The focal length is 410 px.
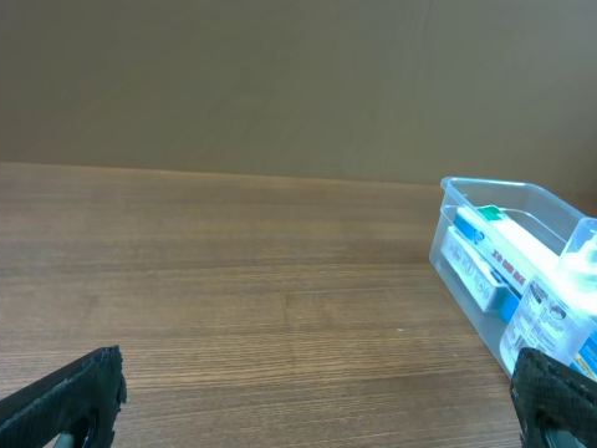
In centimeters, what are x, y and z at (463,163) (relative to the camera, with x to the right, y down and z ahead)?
(27.8, -10.2, 66.5)

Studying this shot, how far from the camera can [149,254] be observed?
42.1 centimetres

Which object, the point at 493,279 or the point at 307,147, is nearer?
the point at 493,279

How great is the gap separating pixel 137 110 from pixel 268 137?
181mm

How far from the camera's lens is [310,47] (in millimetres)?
545

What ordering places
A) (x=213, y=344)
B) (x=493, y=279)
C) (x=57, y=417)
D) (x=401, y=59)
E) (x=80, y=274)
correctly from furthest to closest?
(x=401, y=59) > (x=80, y=274) > (x=493, y=279) > (x=213, y=344) > (x=57, y=417)

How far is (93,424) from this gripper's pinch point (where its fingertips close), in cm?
4.9

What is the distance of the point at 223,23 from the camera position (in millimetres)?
517

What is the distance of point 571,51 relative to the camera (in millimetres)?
586

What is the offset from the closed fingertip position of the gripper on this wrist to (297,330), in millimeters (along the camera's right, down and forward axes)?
(-5, 58, 254)

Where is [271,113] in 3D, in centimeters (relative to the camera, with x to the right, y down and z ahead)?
(-3.8, -15.8, 58.5)

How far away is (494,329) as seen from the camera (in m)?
0.350

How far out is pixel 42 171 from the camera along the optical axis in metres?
0.556

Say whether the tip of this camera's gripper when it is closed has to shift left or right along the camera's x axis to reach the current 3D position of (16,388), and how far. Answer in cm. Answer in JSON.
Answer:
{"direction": "left", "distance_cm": 19.0}

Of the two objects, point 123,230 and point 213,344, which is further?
point 123,230

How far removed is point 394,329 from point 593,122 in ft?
1.881

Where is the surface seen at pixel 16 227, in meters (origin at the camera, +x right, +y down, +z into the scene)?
(-0.294, 0.003, 0.436)

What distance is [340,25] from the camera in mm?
534

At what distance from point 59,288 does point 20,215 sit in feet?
0.481

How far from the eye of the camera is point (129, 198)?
519 mm

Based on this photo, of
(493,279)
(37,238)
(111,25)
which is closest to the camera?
(493,279)

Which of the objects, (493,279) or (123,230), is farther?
(123,230)

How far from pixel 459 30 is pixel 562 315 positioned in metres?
0.440

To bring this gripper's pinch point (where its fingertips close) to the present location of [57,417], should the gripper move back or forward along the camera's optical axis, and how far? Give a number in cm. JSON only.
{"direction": "back", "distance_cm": 2.0}

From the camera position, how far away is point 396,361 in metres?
0.329

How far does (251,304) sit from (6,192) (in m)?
0.349

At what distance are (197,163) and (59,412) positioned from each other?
1.834 feet
